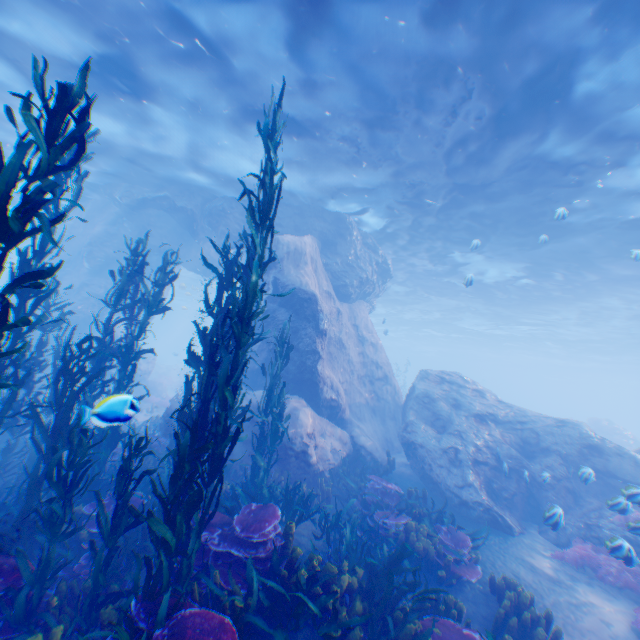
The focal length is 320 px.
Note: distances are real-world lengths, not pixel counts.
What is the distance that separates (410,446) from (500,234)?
11.5m

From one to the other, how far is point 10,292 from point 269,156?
3821 mm

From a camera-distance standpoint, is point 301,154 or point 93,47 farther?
point 301,154

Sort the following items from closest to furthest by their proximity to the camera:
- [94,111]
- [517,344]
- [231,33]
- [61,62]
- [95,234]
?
[231,33]
[61,62]
[94,111]
[95,234]
[517,344]

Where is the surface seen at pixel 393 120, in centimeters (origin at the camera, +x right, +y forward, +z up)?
(237, 1033, 644)

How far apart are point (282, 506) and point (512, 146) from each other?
12.7m

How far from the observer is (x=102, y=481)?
22.9 ft

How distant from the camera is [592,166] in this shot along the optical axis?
1070cm

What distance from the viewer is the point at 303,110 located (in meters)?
10.6

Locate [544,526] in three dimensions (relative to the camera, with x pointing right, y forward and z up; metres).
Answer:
(6.90, 9.84, -6.35)

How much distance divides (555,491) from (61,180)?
15.6 m

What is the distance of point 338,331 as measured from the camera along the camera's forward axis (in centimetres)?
1486

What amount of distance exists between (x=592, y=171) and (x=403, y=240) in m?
9.13

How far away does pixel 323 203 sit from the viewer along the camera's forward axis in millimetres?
16375

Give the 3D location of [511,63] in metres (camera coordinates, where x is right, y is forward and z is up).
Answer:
(4.74, 7.93, 6.35)

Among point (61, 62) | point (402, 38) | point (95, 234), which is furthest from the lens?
point (95, 234)

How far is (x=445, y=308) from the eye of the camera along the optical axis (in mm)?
32781

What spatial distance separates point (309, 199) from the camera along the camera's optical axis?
16234mm

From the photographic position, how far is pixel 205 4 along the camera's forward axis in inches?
310

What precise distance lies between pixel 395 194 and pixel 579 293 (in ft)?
55.1

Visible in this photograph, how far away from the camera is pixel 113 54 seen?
32.2ft

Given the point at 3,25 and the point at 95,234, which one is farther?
the point at 95,234

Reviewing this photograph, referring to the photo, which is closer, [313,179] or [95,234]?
[313,179]
